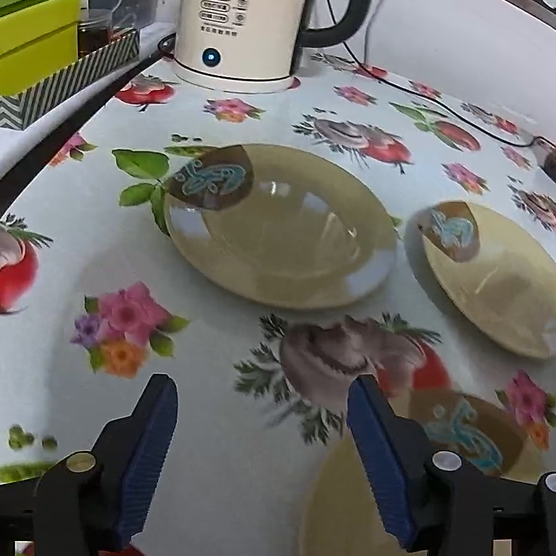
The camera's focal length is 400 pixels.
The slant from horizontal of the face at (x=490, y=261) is 6 deg.
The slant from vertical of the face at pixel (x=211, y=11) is 3 deg.
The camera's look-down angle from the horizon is 49 deg.
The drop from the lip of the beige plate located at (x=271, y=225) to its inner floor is 1.3 centimetres.
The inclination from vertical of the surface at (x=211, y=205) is 74 deg.
